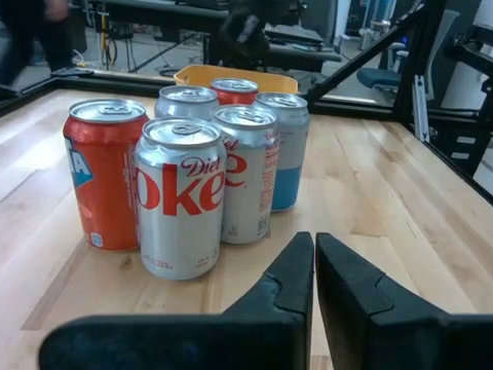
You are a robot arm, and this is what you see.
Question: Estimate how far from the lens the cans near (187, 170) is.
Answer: 21.7 centimeters

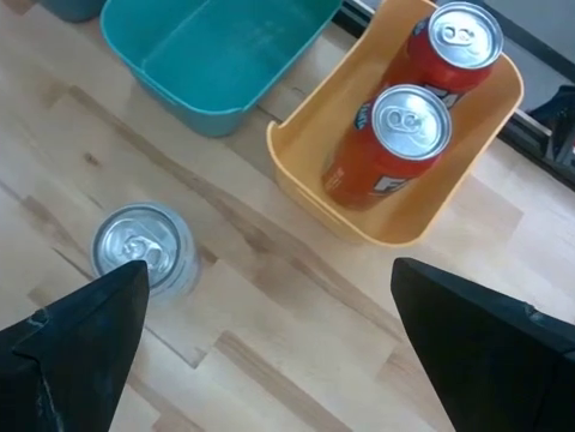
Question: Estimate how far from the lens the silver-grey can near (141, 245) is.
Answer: 23.5 centimeters

